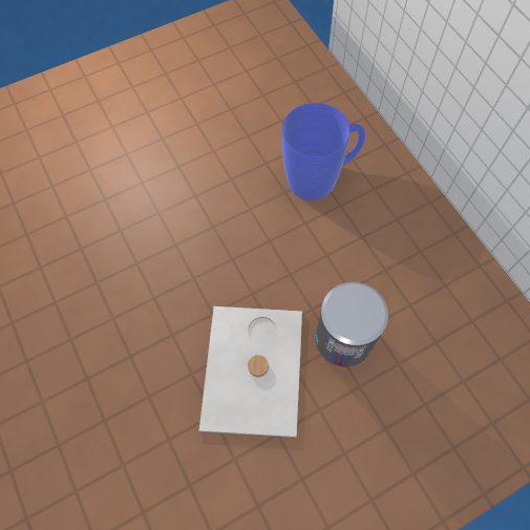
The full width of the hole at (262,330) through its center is 3.7 cm.
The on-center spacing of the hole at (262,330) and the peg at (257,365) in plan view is 4.8 cm.
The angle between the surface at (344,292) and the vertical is 89 degrees.
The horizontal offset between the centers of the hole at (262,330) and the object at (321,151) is 24.6 cm.
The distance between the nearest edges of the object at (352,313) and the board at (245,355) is 1.8 cm.
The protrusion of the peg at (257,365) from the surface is 1.1 cm.
